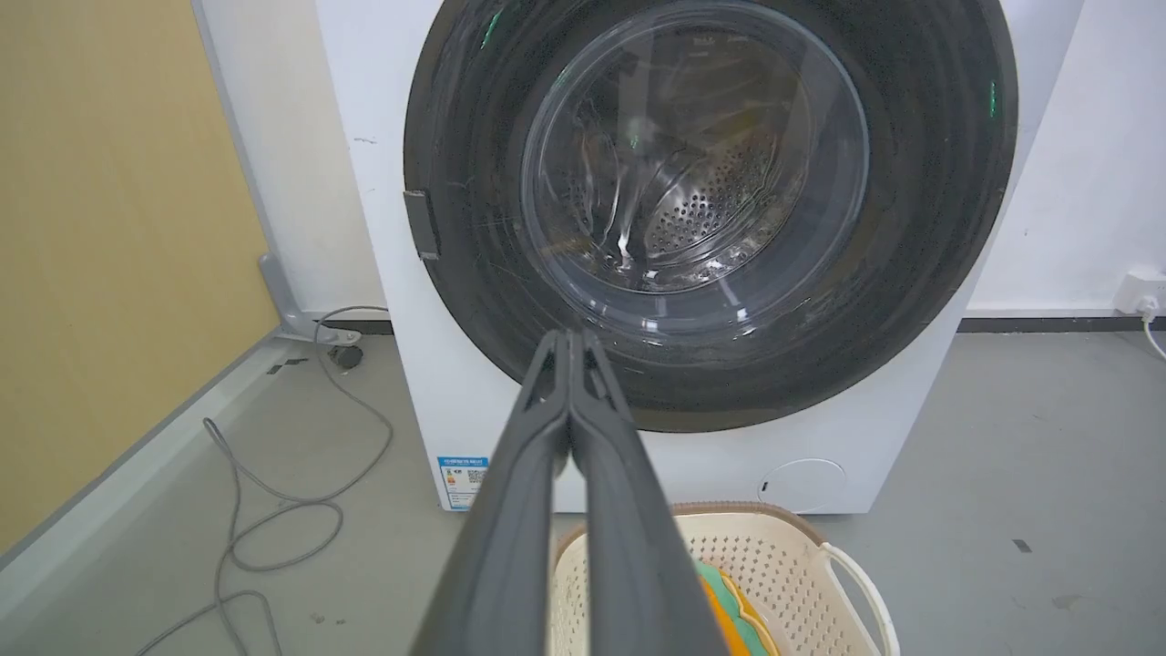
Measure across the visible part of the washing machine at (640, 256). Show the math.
True size ≈ 55.3 cm
Edges: (376, 256), (986, 256)
Size in pixels = 986 - 376 = 610 px
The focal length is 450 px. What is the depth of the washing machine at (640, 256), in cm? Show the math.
Depth = focal length * true size / size in pixels = 450 * 55.3 / 610 = 40.8 cm
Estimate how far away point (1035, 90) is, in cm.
34.1
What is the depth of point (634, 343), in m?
0.48
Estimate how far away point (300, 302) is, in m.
1.11
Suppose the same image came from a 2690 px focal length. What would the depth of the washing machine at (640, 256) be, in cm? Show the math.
Depth = focal length * true size / size in pixels = 2690 * 55.3 / 610 = 243.9 cm
